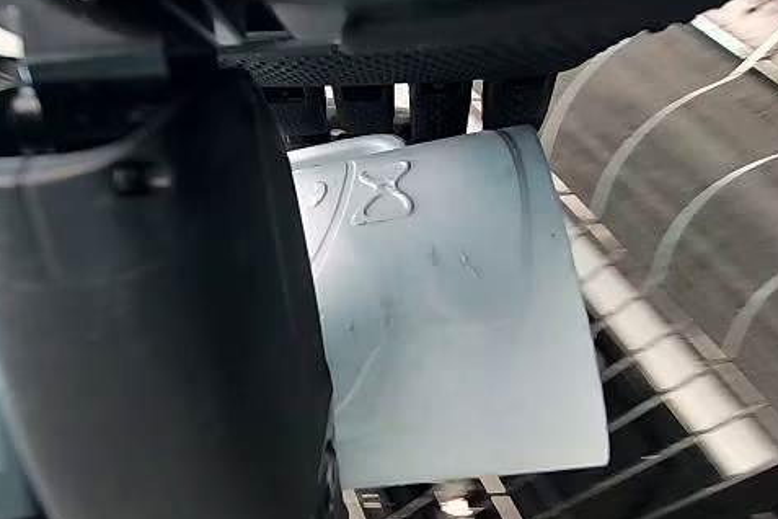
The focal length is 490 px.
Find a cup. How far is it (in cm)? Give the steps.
Position in the image: (446, 314)
Endpoints: (426, 142), (477, 476)
Size in pixels = sqrt((477 - 426)**2 + (476 - 142)**2) = 338 px
Actual size ~ 6.5 cm
Distance from the camera = focal length * actual size / size in pixels = 490 * 6.5 / 338 = 9.4 cm
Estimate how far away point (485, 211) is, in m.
0.097
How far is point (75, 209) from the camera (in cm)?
4.5
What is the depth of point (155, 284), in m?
0.049
